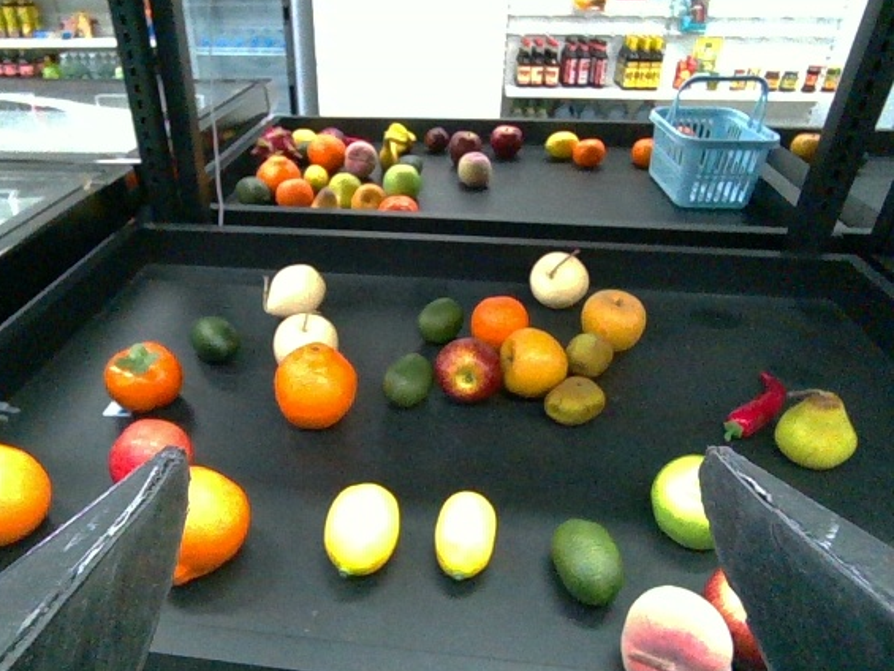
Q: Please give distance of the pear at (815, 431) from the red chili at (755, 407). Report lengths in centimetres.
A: 8.0 centimetres
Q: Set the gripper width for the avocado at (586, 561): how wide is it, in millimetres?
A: 59 millimetres
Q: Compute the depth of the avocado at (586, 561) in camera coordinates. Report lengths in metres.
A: 0.523 metres
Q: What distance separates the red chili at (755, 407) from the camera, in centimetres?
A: 72.2 centimetres
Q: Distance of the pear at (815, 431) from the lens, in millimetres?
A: 646 millimetres
